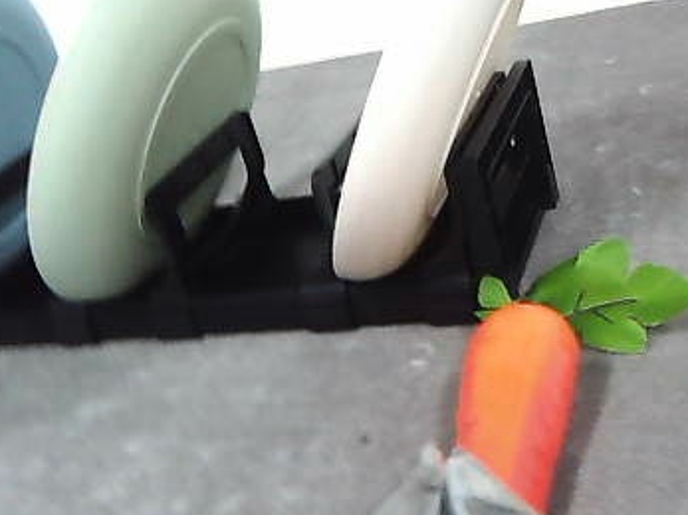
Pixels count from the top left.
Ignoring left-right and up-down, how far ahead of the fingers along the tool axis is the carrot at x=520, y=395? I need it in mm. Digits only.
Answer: 153
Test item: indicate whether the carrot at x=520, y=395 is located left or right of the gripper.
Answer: right
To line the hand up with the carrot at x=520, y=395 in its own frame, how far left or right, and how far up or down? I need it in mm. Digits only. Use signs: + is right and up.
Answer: 25, -64
